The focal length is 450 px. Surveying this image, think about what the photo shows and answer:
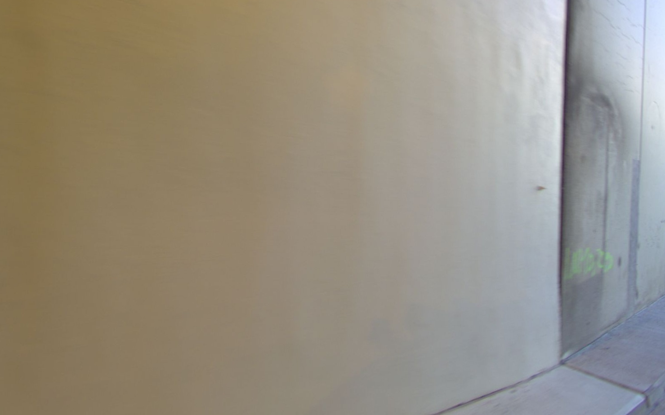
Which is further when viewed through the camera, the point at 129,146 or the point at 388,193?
the point at 388,193

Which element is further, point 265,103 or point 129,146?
point 265,103

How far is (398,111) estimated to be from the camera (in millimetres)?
2505

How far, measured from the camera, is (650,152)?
4.88 meters

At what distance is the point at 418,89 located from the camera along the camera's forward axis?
256cm

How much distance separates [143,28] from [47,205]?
803mm

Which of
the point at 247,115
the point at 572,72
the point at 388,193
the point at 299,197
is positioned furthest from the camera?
the point at 572,72

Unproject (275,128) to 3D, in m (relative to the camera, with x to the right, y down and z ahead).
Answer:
(-0.28, -0.37, 2.18)

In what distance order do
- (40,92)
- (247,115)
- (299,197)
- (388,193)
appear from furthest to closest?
(388,193) → (299,197) → (247,115) → (40,92)

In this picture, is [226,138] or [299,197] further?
[299,197]

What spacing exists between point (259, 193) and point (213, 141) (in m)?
0.31

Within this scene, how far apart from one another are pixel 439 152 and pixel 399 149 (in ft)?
0.98

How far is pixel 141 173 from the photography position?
6.43 ft

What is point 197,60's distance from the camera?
2.00m

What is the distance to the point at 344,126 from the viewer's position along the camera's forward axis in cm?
235

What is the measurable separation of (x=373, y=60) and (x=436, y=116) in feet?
1.77

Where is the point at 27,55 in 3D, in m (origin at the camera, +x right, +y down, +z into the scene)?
(-1.20, -0.58, 1.77)

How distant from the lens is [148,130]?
6.37 ft

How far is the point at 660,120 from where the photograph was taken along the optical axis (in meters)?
5.13

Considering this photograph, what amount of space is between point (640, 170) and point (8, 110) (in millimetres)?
5417

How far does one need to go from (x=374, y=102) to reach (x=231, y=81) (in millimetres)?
794

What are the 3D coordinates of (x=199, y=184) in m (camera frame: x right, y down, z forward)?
(-0.61, -0.10, 2.06)

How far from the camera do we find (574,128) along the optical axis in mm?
3493
